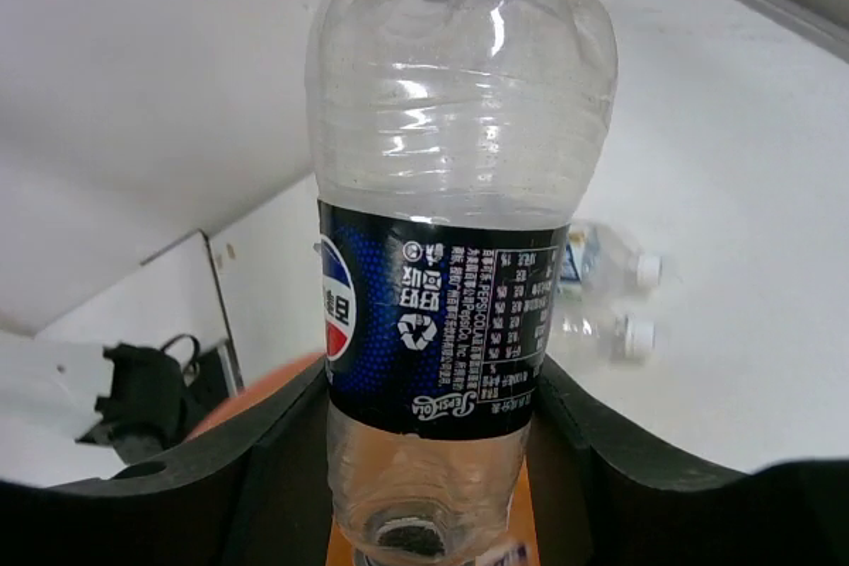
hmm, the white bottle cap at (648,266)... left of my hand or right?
right
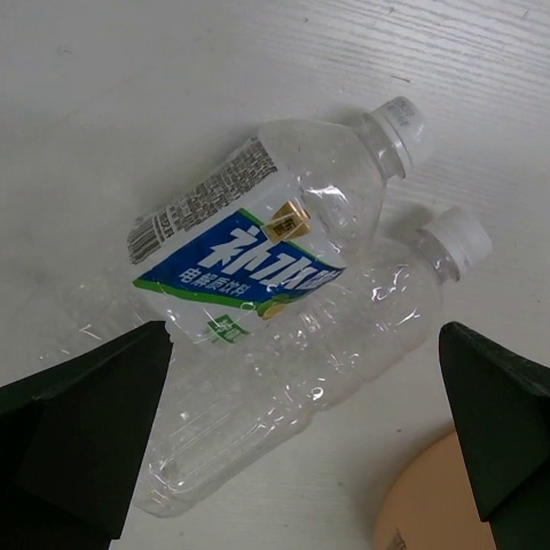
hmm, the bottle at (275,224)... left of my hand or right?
left
